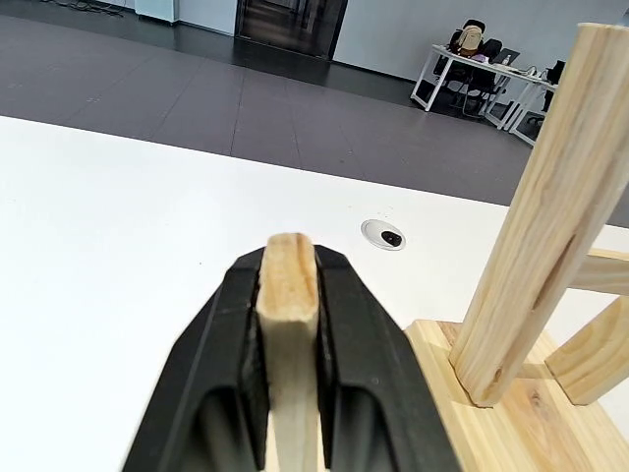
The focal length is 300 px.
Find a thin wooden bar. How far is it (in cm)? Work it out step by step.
Position in the image: (291, 295)
Edges: (264, 352), (314, 352)
Span in the image = 314 - 264 = 50 px
True span ≈ 1.1 cm
Distance from the camera = focal length * true span / span in the image = 300 * 1.1 / 50 = 6.6 cm
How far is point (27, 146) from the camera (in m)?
0.342
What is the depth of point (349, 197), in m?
0.437
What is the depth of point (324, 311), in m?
0.066
